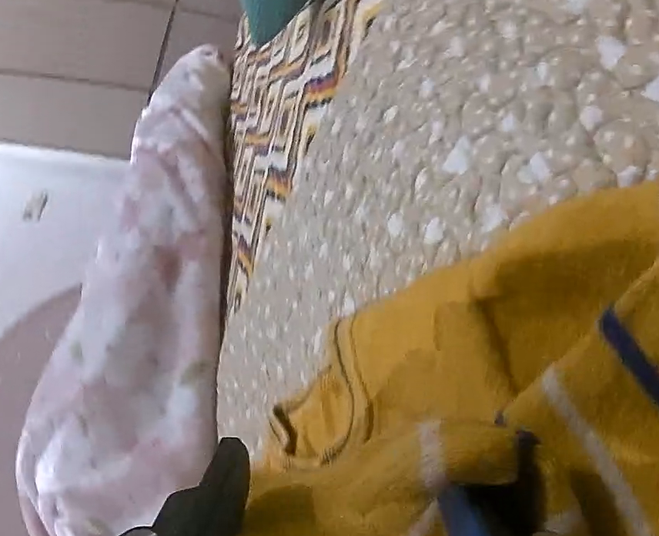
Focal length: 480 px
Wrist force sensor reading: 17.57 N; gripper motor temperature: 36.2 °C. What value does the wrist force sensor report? The wrist force sensor reports 17.57 N.
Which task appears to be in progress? The gripper appears to be handling or folding a piece of clothing on a bed.
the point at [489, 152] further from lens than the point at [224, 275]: no
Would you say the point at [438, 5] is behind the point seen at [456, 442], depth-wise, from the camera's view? yes
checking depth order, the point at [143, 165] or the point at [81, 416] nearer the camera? the point at [81, 416]
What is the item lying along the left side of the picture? A pink and white floral fabric item
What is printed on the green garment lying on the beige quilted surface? The garment on the beige quilted surface is mustard yellow rather than green, and it has white and dark blue stripes.
